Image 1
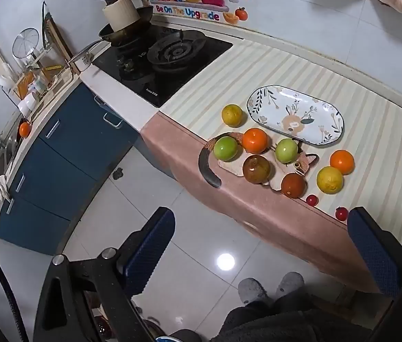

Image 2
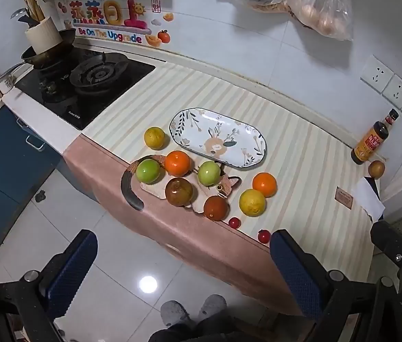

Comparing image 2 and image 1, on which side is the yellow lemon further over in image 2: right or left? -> left
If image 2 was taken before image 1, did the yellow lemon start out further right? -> no
